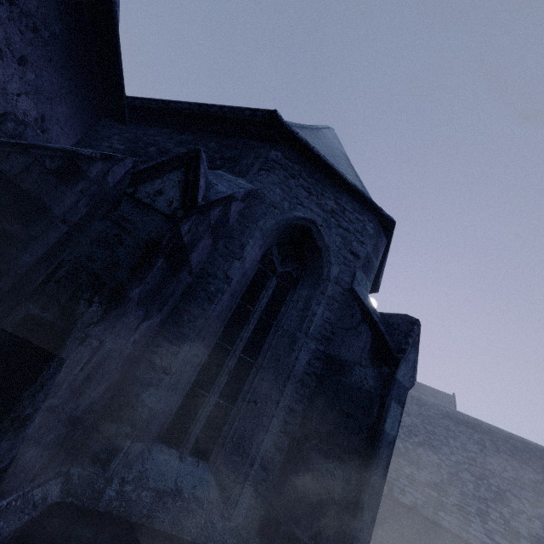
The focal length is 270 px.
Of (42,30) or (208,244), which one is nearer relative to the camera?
(208,244)

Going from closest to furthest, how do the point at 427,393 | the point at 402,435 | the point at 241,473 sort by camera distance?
the point at 241,473 → the point at 402,435 → the point at 427,393

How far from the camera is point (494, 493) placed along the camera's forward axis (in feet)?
43.6

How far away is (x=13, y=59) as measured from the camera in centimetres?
364

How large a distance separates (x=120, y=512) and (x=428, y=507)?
15175 mm

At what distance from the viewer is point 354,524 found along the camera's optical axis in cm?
266

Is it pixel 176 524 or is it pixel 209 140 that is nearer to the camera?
pixel 176 524

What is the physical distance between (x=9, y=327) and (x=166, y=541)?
2.48 meters

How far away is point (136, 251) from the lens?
82.0 inches

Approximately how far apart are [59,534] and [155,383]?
1301mm

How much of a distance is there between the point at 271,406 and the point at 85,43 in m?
6.36

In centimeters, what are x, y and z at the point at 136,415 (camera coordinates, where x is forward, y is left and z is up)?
(287, 143, -151)

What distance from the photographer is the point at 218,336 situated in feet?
12.4

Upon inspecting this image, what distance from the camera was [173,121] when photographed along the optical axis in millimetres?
5262

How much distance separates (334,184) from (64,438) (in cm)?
475

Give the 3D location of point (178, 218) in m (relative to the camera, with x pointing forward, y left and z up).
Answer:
(2.24, 0.77, 0.44)

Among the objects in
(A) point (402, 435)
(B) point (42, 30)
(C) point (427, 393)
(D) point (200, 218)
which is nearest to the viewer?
(D) point (200, 218)

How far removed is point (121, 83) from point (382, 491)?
279 inches

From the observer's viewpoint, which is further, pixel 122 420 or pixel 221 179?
pixel 221 179

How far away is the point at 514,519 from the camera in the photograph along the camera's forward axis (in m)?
12.2

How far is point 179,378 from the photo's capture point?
325 cm

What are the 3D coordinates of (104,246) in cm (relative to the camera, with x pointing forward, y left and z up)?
(206, 126, 19)

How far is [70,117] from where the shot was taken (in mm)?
5152
